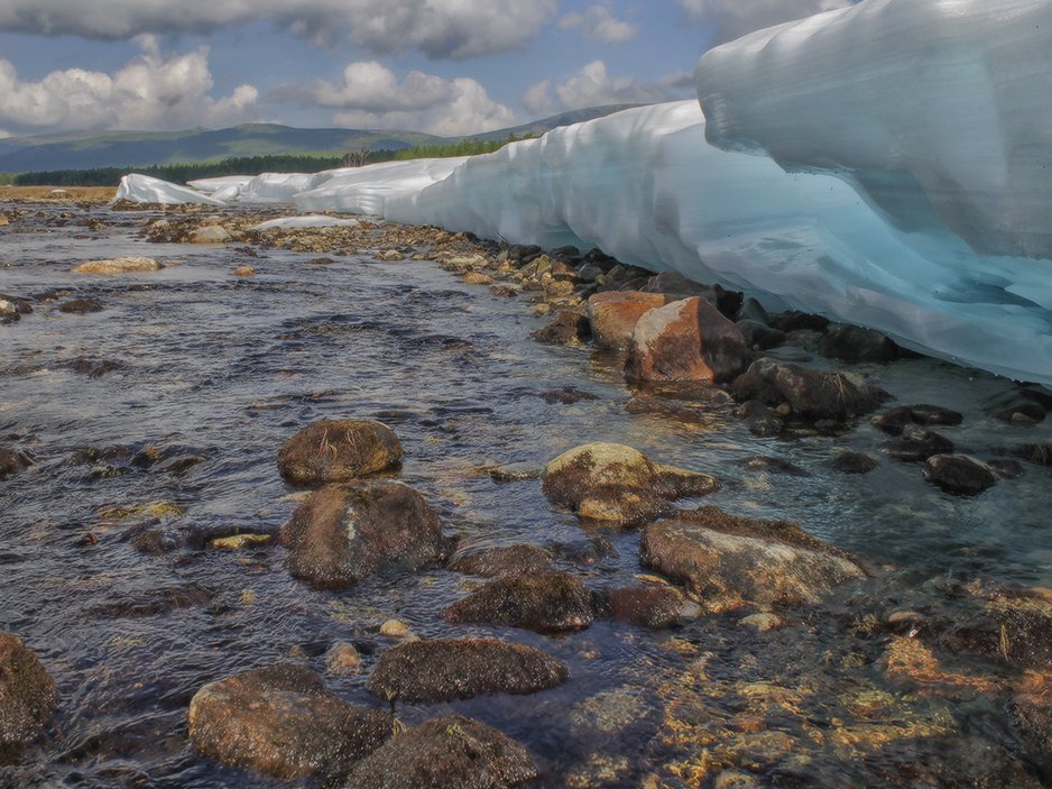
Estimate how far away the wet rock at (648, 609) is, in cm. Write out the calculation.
Edges: (606, 601), (701, 612)
Physical span ≈ 35.4 cm
Span in the image = √((701 − 606)² + (612 − 601)²) = 96 px
Focal length ≈ 940 px
Distance = focal length × physical span / span in the image = 940 × 35.4 / 96 = 346.6 cm
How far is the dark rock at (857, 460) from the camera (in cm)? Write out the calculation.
Edges: (831, 460), (877, 465)
Physical span ≈ 25.1 cm
Span in the image = √((877 − 831)² + (465 − 460)²) = 46 px
Distance = focal length × physical span / span in the image = 940 × 25.1 / 46 = 512.9 cm
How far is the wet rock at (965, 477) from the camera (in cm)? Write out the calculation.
Edges: (924, 475), (997, 475)
Physical span ≈ 36.5 cm
Span in the image = 997 − 924 = 73 px
Distance = focal length × physical span / span in the image = 940 × 36.5 / 73 = 470.0 cm
